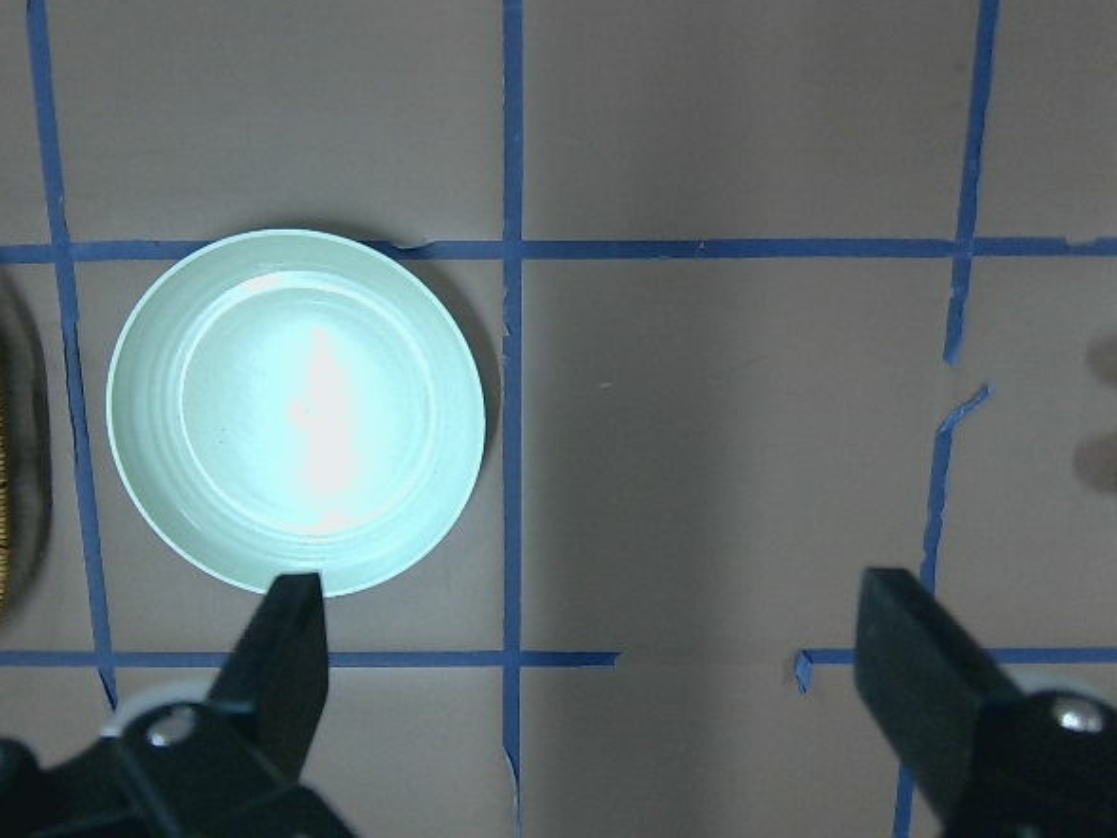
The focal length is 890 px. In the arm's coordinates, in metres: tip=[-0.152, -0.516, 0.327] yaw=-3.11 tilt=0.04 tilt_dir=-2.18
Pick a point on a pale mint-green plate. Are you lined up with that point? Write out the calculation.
Pale mint-green plate: pixel (296, 406)
Where the gripper would land: (547, 346)
Gap right in the image ≈ -0.135 m
Gap up in the image ≈ -0.029 m
Image right, in the arm's axes = (cos(yaw), sin(yaw)) = (cos(-3.11), sin(-3.11)) = (-1.000, -0.032)
Image up, in the arm's axes = (-sin(yaw), cos(yaw)) = (0.032, -1.000)
Move = gap right * image right + gap up * image up = -0.135 * (-1.000, -0.032) + (-0.029) * (0.032, -1.000) = (0.134, 0.033) m
New position = tip + move = (-0.152, -0.516) + (0.134, 0.033) = (-0.018, -0.483) m
Length of the move = sqrt(0.134^2 + 0.033^2) = 0.138 m
Lined up (within 0.02 m)? 0.138 >= 0.02, so no
